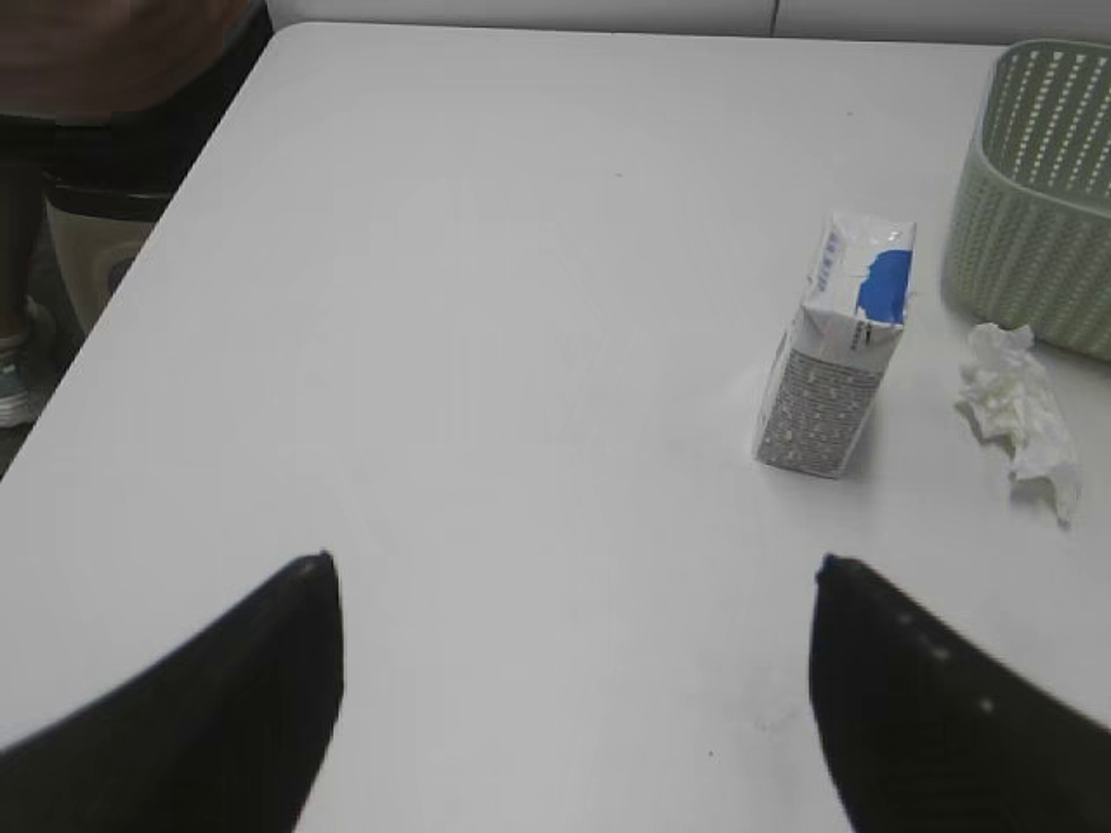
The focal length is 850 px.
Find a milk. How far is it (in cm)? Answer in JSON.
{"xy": [834, 344], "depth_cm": 33.6}
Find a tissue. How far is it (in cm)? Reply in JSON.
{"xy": [1019, 412], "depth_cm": 40.1}
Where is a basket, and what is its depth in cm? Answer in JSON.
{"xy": [1040, 195], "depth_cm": 38.4}
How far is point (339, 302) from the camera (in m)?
0.48
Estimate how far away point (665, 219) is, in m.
0.52
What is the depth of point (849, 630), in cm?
10.5
